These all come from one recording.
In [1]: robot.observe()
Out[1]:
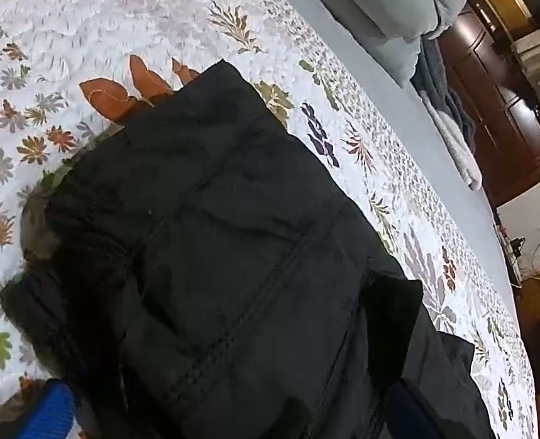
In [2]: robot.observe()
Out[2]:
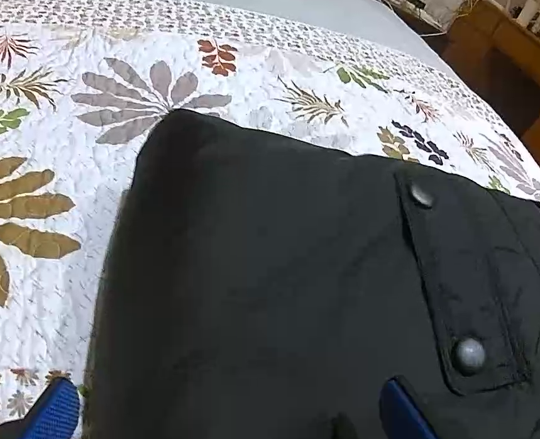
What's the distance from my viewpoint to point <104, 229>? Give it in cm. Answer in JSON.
{"estimate_cm": 23.2}

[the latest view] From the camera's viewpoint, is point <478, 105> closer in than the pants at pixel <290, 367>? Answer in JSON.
{"estimate": false}

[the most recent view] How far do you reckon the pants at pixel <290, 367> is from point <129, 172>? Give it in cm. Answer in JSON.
{"estimate_cm": 21.6}

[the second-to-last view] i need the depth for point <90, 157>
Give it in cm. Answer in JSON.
{"estimate_cm": 12.0}

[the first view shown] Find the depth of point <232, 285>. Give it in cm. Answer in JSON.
{"estimate_cm": 12.5}

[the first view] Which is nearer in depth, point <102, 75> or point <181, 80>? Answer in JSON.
{"estimate": "point <102, 75>"}

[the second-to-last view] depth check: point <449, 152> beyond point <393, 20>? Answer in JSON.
{"estimate": true}

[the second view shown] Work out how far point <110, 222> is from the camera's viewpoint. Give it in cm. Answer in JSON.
{"estimate_cm": 23.9}

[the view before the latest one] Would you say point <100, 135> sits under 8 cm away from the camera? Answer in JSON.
{"estimate": false}

